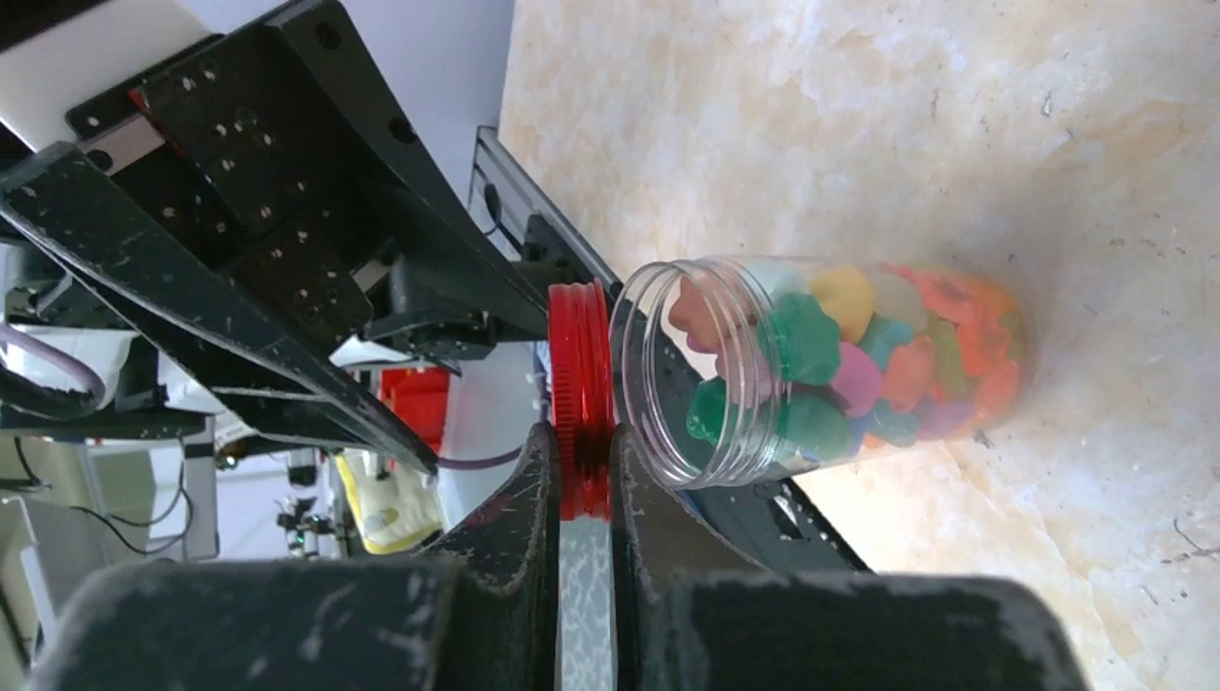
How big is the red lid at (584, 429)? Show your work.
True size ≈ 5.3 cm
Edges: (576, 285), (589, 515)
Size in pixels = √((589 - 576)² + (515 - 285)²) = 230 px
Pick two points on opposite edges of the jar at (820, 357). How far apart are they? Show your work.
True size ≈ 5.8 cm
Edges: (814, 259), (828, 466)
Size in pixels = √((828 - 814)² + (466 - 259)²) = 207 px
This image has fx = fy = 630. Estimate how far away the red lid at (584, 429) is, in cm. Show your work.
Distance from the camera = focal length × true size / size in pixels = 630 × 5.3 / 230 = 14.5 cm
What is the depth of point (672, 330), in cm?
16.1
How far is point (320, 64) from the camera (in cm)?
18.4
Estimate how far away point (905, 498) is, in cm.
24.0
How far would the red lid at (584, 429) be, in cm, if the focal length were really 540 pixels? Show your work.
Distance from the camera = focal length × true size / size in pixels = 540 × 5.3 / 230 = 12.4 cm
